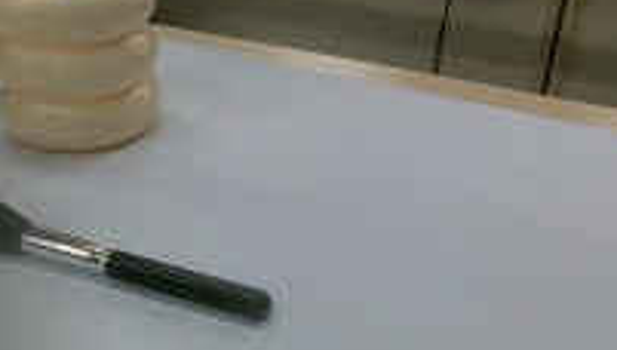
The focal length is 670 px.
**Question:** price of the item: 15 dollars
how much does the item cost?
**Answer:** the item costs 15 dollars.

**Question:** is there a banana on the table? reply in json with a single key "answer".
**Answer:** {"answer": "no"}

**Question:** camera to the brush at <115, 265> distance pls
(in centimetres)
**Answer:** Around 27.9 cm.

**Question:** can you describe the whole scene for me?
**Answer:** a pale bluish table with a light wooden edge fills most of the view. a cream object made of stacked rounded rings stands at the upper left, and a brush with a black handle and a shiny metal collar lies below it. behind the table there are some dark greyish panels.

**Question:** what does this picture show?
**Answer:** a brush with a black handle and a cream-coloured ringed object sit on a pale table.

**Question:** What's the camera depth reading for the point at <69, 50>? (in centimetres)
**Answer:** Around 36.1 cm.

